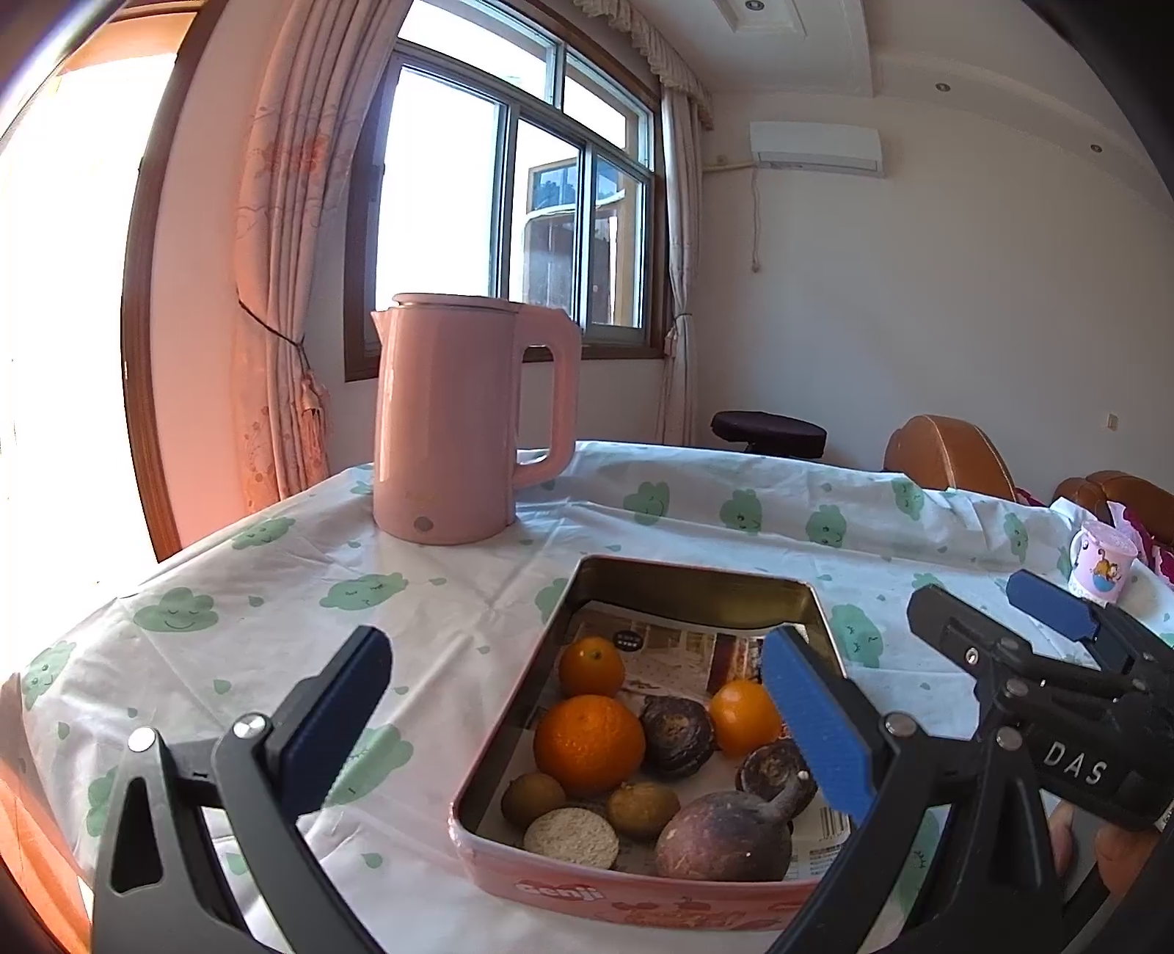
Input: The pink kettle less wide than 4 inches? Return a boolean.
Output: False
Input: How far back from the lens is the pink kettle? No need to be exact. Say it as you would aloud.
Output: Fourteen inches
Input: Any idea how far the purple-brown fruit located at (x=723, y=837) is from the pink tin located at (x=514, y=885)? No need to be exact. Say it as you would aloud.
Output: Three inches
